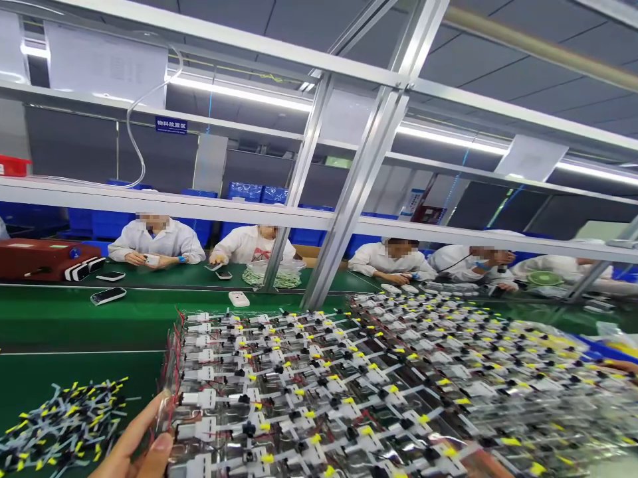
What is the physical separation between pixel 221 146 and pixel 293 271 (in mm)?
4423

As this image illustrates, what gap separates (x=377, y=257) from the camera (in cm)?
185.3

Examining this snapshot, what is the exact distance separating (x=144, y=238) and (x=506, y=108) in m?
1.367

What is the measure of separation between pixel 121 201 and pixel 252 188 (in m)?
3.136

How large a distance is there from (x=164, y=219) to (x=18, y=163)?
0.517 m

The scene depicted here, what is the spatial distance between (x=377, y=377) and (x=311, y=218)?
395 mm

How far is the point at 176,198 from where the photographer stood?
1.143ft

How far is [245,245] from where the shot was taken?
1177 millimetres

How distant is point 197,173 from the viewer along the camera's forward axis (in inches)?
154.62

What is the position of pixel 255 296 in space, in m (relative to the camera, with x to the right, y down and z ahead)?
(-0.273, 0.340, 0.892)

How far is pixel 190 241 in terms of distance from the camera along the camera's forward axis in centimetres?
104.2

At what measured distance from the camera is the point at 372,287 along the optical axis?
4.808ft

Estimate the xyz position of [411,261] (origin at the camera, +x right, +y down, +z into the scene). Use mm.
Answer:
(691, 239, 2022)

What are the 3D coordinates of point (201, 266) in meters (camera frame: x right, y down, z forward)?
(-0.640, 0.208, 1.035)

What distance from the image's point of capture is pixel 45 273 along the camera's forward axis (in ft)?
1.567

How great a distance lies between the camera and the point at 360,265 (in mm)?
1648

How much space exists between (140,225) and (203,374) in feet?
3.709

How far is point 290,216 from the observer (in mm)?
520
